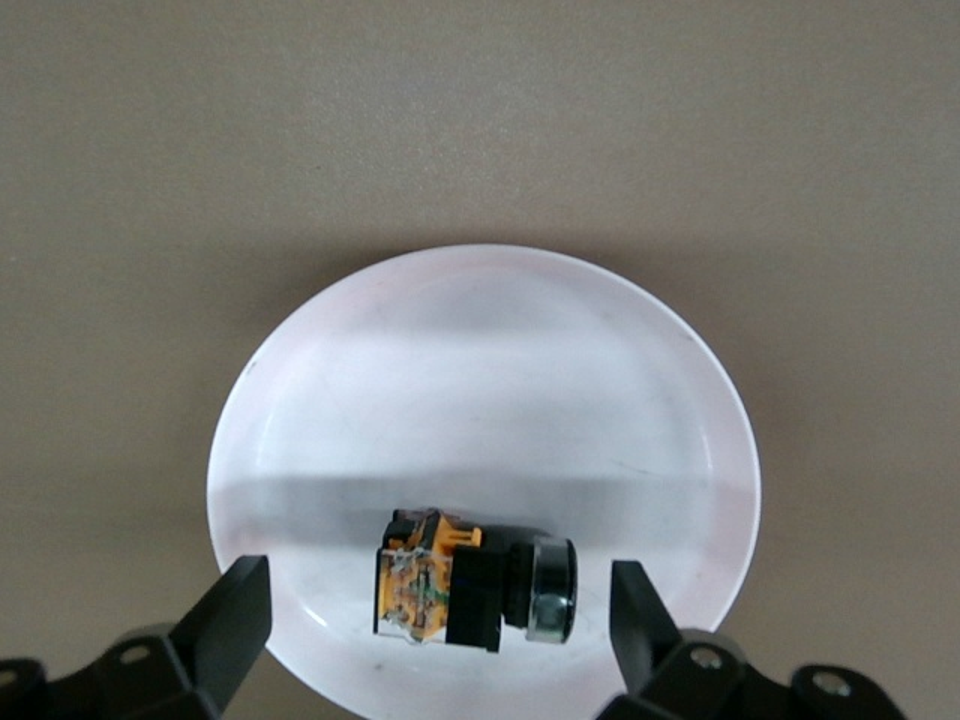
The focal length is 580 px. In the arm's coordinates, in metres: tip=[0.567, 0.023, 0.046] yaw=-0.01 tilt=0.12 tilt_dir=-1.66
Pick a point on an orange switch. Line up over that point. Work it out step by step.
Orange switch: pixel (465, 579)
Where the gripper would land: (453, 495)
Gap right in the image ≈ 0.005 m
Gap up in the image ≈ -0.017 m
Image right, in the arm's axes = (cos(yaw), sin(yaw)) = (cos(-0.01), sin(-0.01)) = (1.000, -0.010)
Image up, in the arm's axes = (-sin(yaw), cos(yaw)) = (0.010, 1.000)
Move = gap right × image right + gap up × image up = 0.005 × (1.000, -0.010) + (-0.017) × (0.010, 1.000) = (0.005, -0.017) m
Target = tip + move = (0.567, 0.023) + (0.005, -0.017) = (0.572, 0.006) m
Length of the move = √(0.005² + (-0.017)²) = 0.018 m
Lined up before moving (within 0.02 m)? 0.018 < 0.02, so yes
